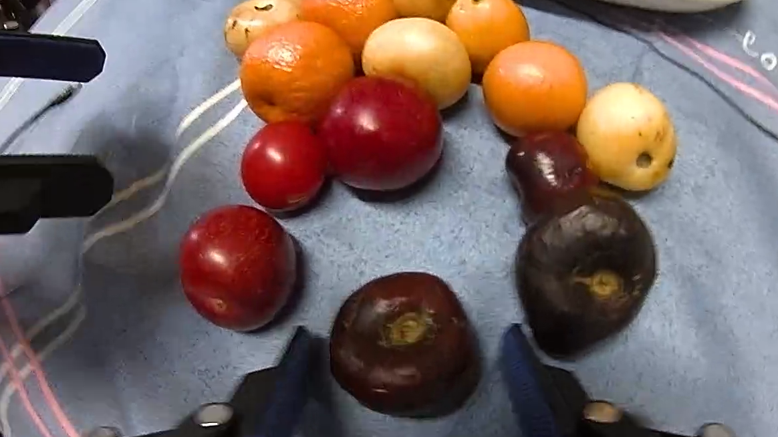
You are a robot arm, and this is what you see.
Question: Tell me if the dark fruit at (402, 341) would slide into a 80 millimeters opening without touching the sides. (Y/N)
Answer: Y.

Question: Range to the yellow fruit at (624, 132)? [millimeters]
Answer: ~118 millimeters.

